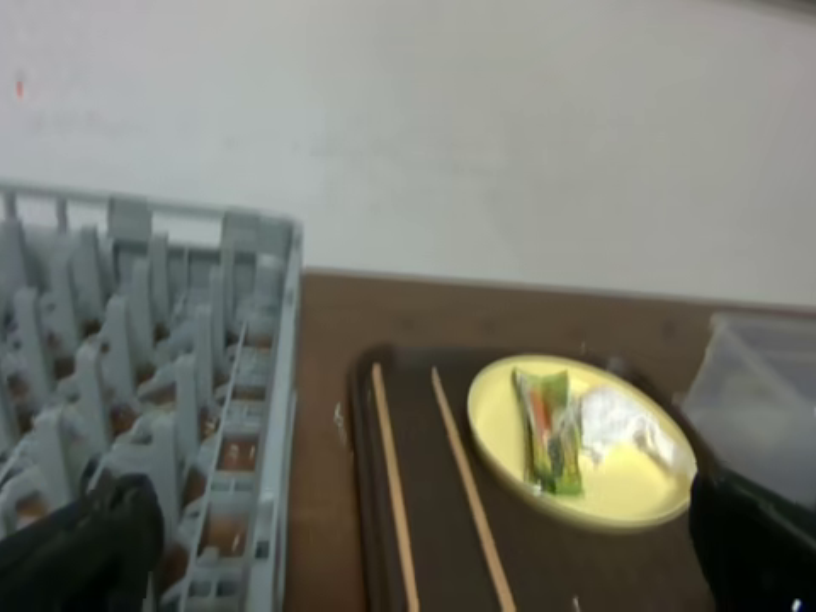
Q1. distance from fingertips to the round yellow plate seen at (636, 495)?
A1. 0.37 m

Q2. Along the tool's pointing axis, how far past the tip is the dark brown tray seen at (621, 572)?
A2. 0.17 m

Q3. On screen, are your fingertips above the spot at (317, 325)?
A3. no

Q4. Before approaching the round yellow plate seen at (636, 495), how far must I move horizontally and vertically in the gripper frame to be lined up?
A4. right 0.16 m, down 0.23 m

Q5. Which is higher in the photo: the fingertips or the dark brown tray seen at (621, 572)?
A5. the fingertips

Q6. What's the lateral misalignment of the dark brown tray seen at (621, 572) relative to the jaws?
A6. right 0.13 m

